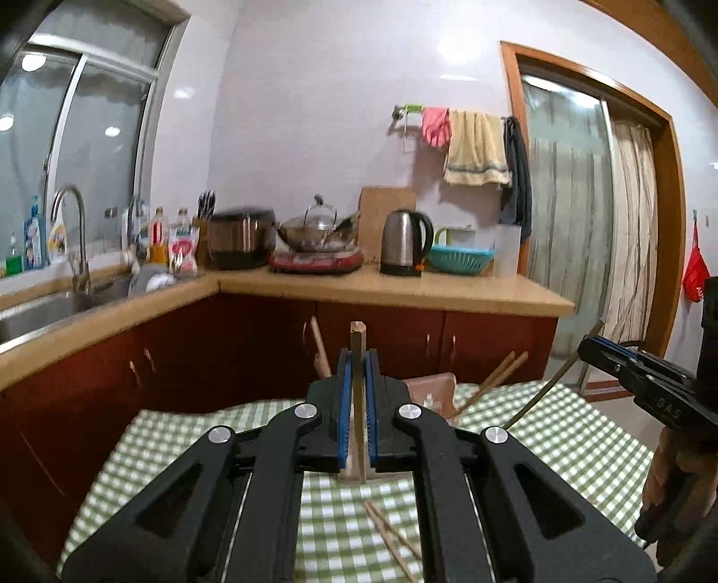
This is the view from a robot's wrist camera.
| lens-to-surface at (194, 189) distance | 130 cm |
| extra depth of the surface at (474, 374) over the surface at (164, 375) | 16 cm |
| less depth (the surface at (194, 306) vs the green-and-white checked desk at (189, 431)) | The green-and-white checked desk at (189, 431) |
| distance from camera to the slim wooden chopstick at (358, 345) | 11 cm |
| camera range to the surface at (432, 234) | 86 cm |
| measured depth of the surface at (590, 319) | 132 cm |
